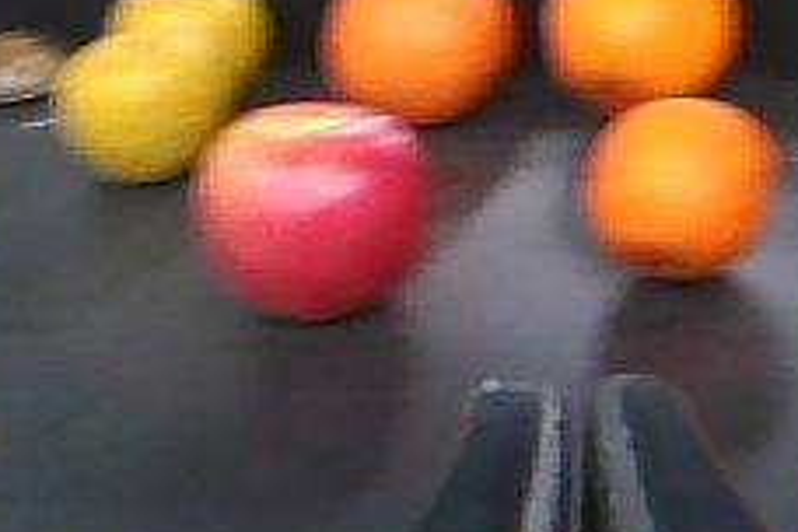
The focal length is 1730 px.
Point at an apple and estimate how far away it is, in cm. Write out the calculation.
Position in the image: (309, 194)
Edges: (194, 211), (428, 211)
Apparent size = 428 − 194 = 234 px
True size ≈ 9.6 cm
Distance = focal length × true size / apparent size = 1730 × 9.6 / 234 = 71.0 cm
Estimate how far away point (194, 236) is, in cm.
82.5
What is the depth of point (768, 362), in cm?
66.6
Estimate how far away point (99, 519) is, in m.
0.61
